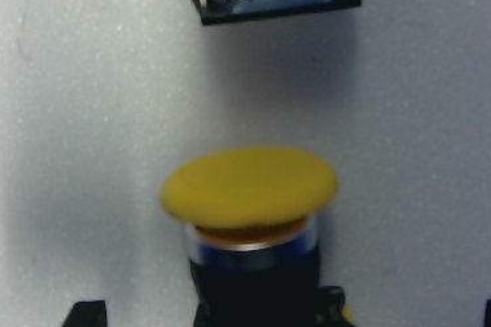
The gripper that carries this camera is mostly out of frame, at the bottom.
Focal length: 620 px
In the photo, the yellow button is found to the left of the gripper.
In the gripper's frame, the yellow button sits relative to its pointing line, up or down, at 39 mm up.
